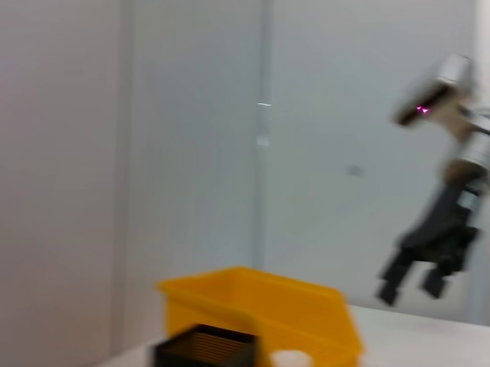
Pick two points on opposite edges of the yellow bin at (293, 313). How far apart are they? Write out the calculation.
Actual span ≈ 23.1 cm
Opposite edges: (168, 296), (360, 343)
Apparent span = √((360 - 168)² + (343 - 296)²) = 198 px
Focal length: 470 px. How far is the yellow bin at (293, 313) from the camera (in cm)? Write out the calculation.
Distance = focal length × actual span / apparent span = 470 × 23.1 / 198 = 54.8 cm
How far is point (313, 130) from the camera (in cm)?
96.5
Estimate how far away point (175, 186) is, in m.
0.772
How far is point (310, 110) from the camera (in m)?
0.968
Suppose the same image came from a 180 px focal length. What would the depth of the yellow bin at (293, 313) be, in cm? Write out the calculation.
Distance = focal length × actual span / apparent span = 180 × 23.1 / 198 = 21.0 cm
